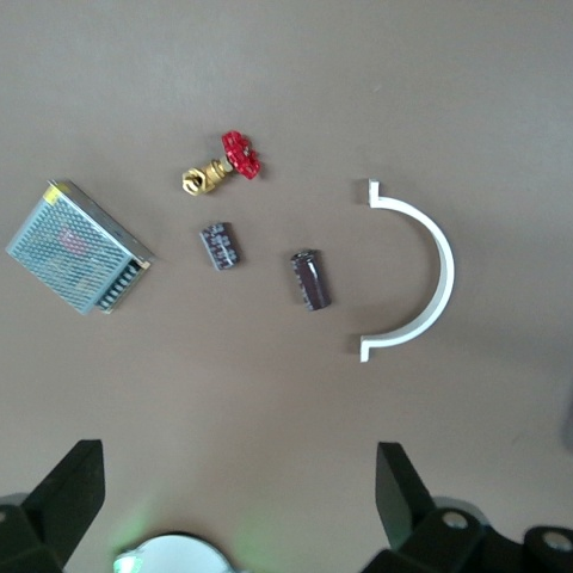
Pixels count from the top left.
In the camera's view, which way would the dark brown electrolytic capacitor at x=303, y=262 need to slide to line up with the white curved bracket: left or right?
right
In an upside-down mirrored copy of this picture, flipped only top to bottom, which half holds the white curved bracket: left or right?
right
